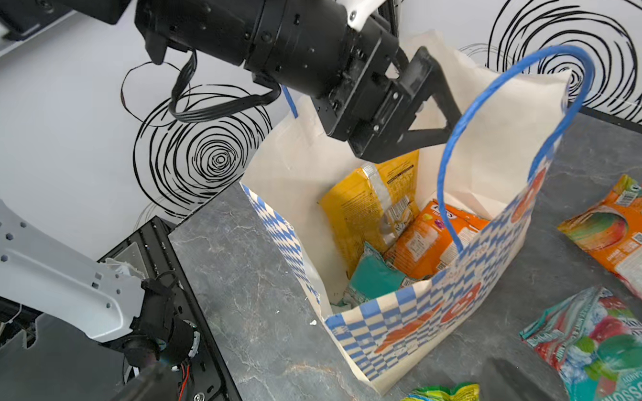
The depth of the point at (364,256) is 45 centimetres.
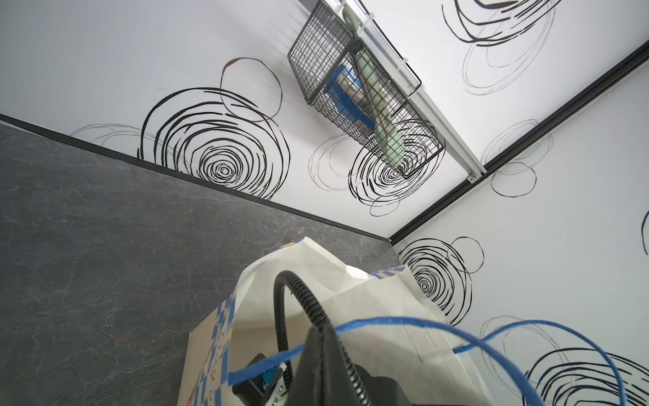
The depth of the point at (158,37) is 36 centimetres.
